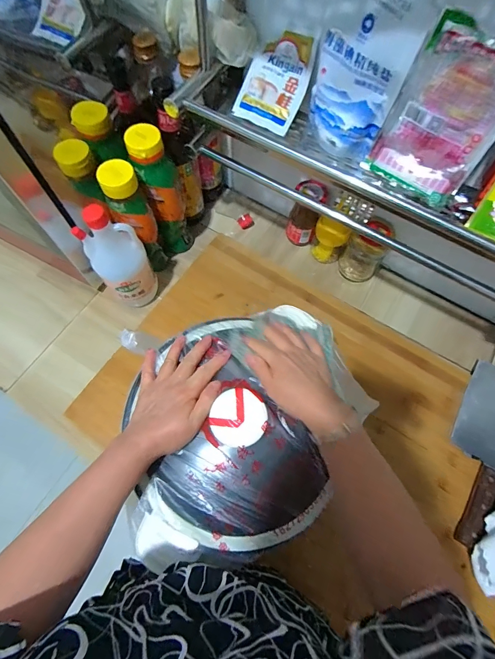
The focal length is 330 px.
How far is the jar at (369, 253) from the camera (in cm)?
61.8
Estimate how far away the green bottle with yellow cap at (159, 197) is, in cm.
57.2
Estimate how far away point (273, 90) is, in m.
0.439
